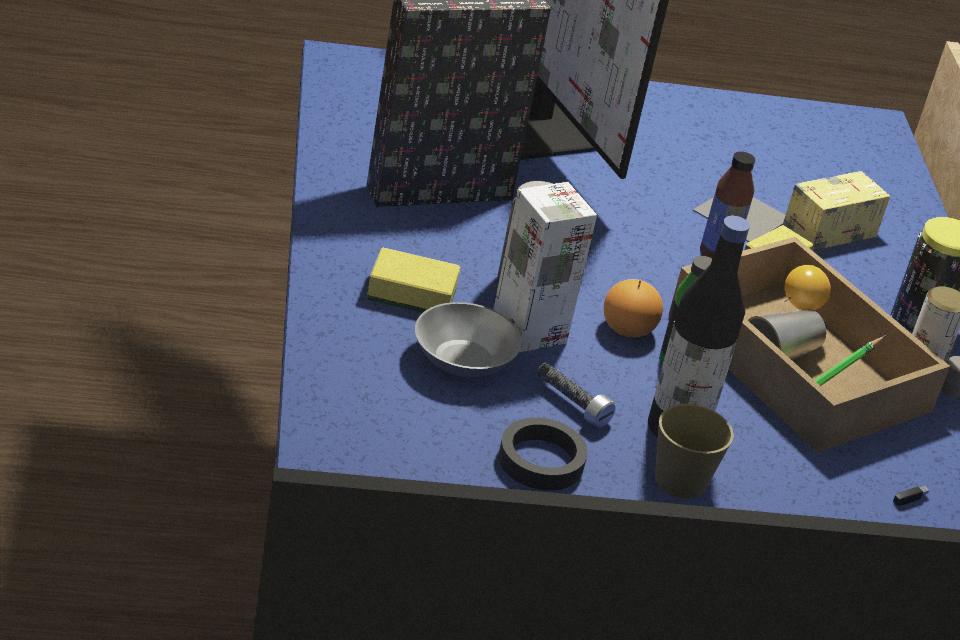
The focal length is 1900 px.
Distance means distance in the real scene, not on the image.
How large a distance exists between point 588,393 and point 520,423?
10.9cm

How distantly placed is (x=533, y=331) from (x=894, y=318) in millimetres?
525

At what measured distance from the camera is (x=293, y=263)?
246.3 cm

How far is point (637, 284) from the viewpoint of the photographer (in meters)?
2.424

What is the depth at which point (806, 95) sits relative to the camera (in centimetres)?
494.3

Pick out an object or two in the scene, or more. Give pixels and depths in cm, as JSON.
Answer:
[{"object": "box", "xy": [544, 263], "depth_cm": 231.0}, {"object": "plug", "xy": [910, 495], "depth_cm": 226.3}]

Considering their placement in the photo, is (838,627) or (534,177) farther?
(534,177)

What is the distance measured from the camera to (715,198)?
2585mm

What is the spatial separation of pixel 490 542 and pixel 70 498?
1.560 metres

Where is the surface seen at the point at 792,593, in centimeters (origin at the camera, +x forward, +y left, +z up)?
(200.6, -32.9, -28.8)

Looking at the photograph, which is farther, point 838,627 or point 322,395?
point 322,395

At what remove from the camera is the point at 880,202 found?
269.8cm

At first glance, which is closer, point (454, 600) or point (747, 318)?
point (454, 600)

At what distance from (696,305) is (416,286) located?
39.4 centimetres

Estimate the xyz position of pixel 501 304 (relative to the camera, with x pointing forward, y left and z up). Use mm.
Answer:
(2405, -27, 20)

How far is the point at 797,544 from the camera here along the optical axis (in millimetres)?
1963

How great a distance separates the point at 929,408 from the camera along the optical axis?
7.927 ft

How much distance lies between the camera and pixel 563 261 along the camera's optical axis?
232.3 centimetres
